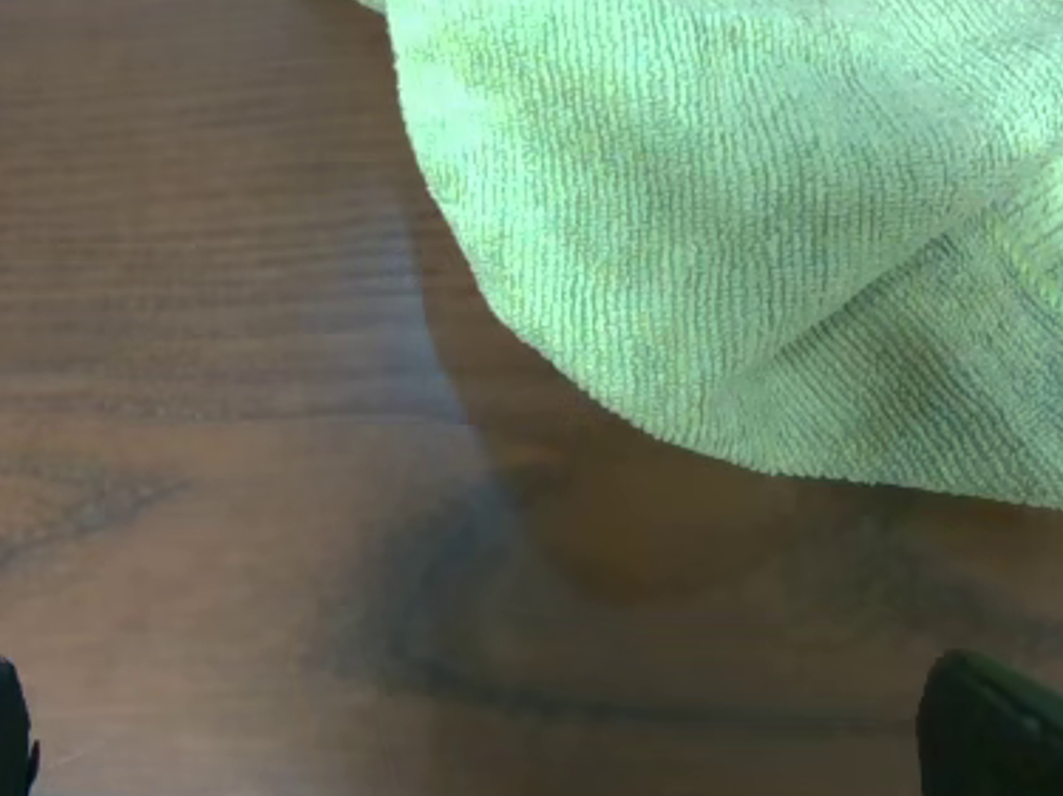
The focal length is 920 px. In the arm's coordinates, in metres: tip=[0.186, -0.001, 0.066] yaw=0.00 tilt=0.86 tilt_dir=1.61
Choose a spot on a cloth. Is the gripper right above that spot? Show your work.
Cloth: pixel (854, 222)
Where the gripper would land: (483, 761)
Offset right in the image ~ 0.067 m
Offset up in the image ~ 0.085 m
Image right, in the arm's axes = (cos(yaw), sin(yaw)) = (cos(0.00), sin(0.00)) = (1.000, 0.000)
Image up, in the arm's axes = (-sin(yaw), cos(yaw)) = (0.000, 1.000)
Move = offset right * image right + offset up * image up = 0.067 * (1.000, 0.000) + 0.085 * (0.000, 1.000) = (0.067, 0.085) m
Goal = tip + move = (0.186, -0.001) + (0.067, 0.085) = (0.253, 0.084) m
Length of the move = sqrt(0.067**2 + 0.085**2) = 0.108 m
Lined up (within 0.02 m)? 0.108 >= 0.02, so no
